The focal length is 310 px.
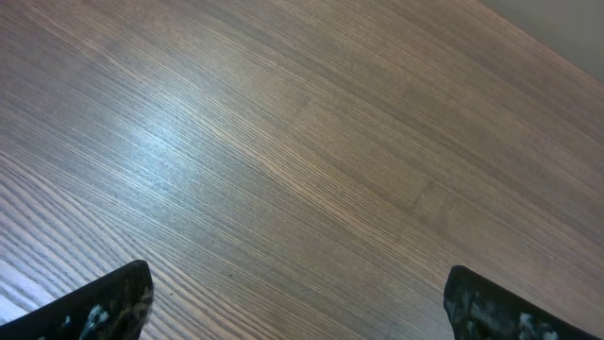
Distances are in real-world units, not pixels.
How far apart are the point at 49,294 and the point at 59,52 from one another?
238 mm

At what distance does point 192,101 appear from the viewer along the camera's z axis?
1.071ft

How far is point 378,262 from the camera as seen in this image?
1.042 feet

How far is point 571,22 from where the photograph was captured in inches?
16.20

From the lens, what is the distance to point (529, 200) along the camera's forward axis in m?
0.37

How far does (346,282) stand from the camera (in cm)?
30.7

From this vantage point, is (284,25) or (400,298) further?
(284,25)

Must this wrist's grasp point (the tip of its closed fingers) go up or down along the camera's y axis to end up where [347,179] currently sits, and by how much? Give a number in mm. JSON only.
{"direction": "up", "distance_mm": 24}

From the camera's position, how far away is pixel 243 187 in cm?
31.3

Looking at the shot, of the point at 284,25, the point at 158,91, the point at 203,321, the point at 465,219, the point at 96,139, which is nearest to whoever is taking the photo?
the point at 203,321

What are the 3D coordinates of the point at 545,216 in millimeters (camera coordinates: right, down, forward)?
(295, 56, 367)

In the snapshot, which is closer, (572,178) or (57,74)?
(57,74)

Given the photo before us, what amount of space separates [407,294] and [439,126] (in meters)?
0.20

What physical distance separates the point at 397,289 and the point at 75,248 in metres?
0.31

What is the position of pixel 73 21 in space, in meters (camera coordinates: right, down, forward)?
(-0.247, -0.161, 0.325)

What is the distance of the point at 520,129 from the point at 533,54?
12.8 cm

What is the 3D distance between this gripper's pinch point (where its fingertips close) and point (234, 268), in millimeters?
215

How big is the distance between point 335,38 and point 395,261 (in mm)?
272

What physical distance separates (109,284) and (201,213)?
0.23 metres

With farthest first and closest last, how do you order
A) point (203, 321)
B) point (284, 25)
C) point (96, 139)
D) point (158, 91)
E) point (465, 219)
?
point (284, 25) > point (465, 219) > point (158, 91) > point (96, 139) > point (203, 321)

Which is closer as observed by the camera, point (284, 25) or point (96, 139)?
point (96, 139)

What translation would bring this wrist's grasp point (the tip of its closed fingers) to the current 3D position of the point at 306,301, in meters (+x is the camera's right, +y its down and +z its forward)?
(0.004, 0.093, 0.200)

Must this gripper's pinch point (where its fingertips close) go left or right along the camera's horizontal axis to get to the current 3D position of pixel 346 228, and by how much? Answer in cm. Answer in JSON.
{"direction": "right", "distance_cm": 4.7}

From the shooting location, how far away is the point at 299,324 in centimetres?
29.0

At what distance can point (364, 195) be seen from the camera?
1.093 feet

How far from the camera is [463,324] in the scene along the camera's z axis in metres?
0.09

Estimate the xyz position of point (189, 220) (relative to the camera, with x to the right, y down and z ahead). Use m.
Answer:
(-0.110, 0.048, 0.296)
